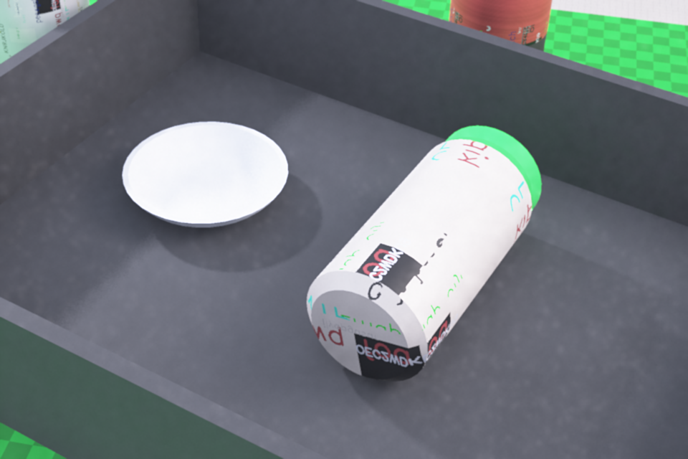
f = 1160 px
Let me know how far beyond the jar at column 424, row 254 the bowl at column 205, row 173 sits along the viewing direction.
12.8 cm

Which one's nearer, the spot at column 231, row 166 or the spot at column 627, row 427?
The spot at column 627, row 427

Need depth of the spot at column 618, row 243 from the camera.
61.3 cm

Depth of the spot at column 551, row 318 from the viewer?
56.9 cm

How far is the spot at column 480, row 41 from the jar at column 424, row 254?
16.4 cm

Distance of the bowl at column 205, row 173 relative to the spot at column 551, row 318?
20.6 cm

